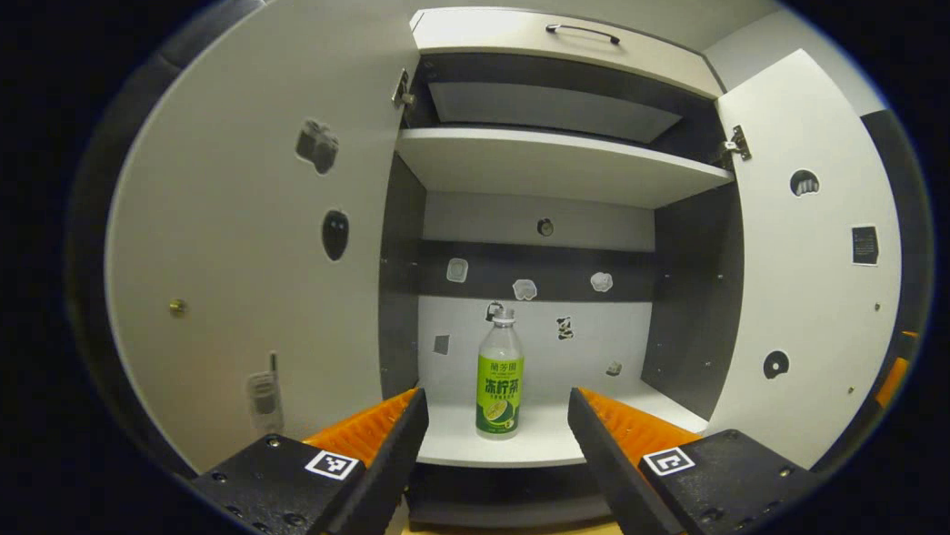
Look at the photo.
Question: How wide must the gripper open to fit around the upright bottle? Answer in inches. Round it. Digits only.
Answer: 2

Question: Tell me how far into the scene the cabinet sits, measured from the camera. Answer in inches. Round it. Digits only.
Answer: 15

